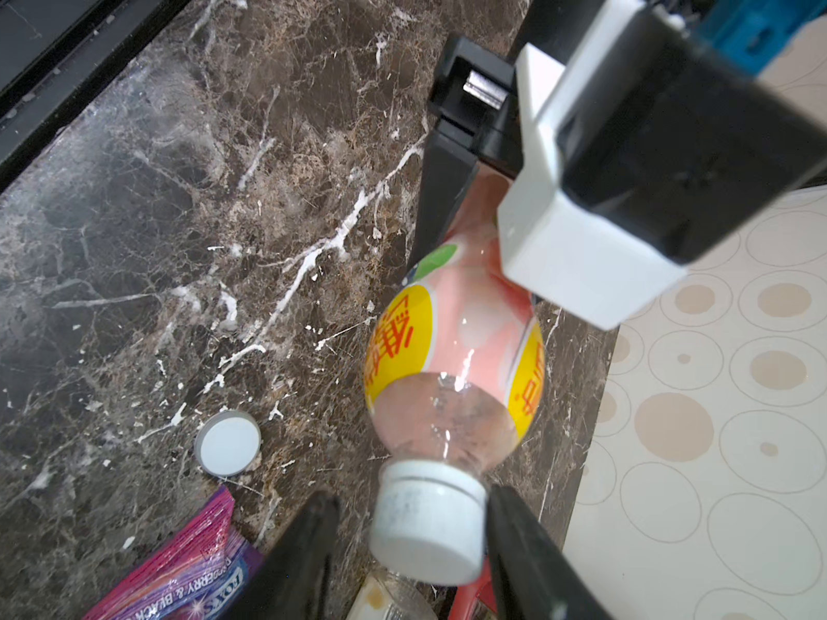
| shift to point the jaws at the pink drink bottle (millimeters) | right by 11, up by 28 |
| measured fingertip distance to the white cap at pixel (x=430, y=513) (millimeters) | 12 |
